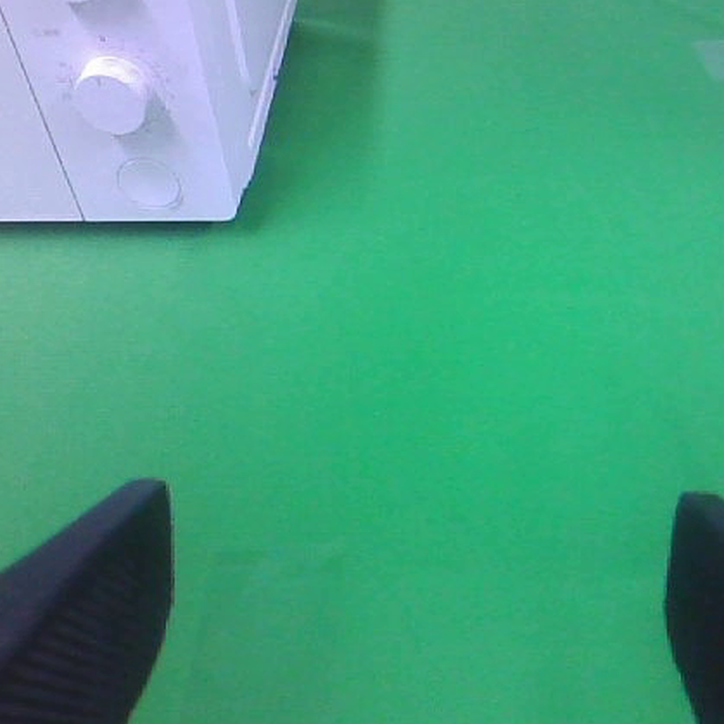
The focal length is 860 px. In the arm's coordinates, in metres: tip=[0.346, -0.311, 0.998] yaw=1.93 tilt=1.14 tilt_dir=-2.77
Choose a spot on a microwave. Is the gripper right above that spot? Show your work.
Microwave: at (85, 75)
Where the gripper would land: below the image
Offset right in the image ≈ -0.167 m
Offset up in the image ≈ 0.333 m
Image right, in the arm's axes = (cos(yaw), sin(yaw)) = (cos(1.93), sin(1.93)) = (-0.352, 0.936)
Image up, in the arm's axes = (-sin(yaw), cos(yaw)) = (-0.936, -0.352)
Move = offset right × image right + offset up × image up = -0.167 × (-0.352, 0.936) + 0.333 × (-0.936, -0.352) = (-0.253, -0.274) m
New position = tip + move = (0.346, -0.311) + (-0.253, -0.274) = (0.093, -0.585) m
Length of the move = √((-0.253)² + (-0.274)²) = 0.373 m
Lined up (within 0.02 m)? 0.373 ≥ 0.02, so no
